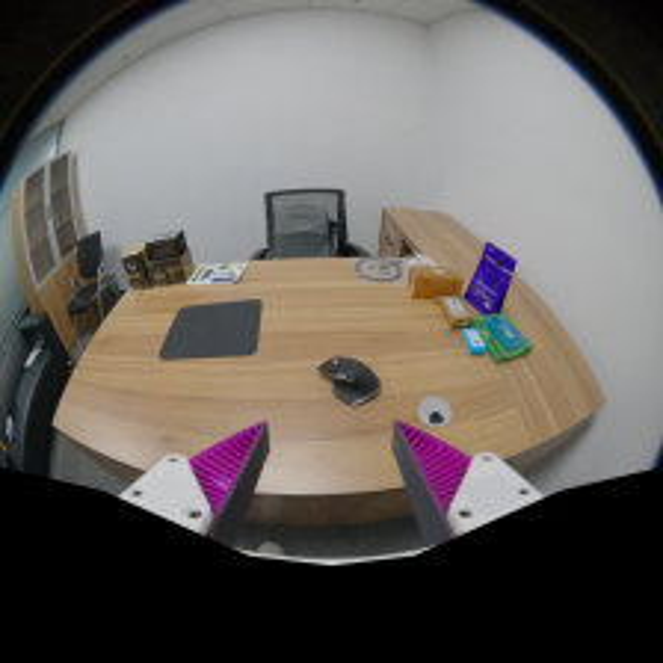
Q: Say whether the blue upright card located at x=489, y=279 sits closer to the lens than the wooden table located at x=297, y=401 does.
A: no
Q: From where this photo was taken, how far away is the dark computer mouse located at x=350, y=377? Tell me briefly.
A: 45.3cm or so.
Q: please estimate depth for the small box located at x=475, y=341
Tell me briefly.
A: That's 55.4cm.
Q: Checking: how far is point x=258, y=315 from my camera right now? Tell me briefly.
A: 64.5cm from the camera.
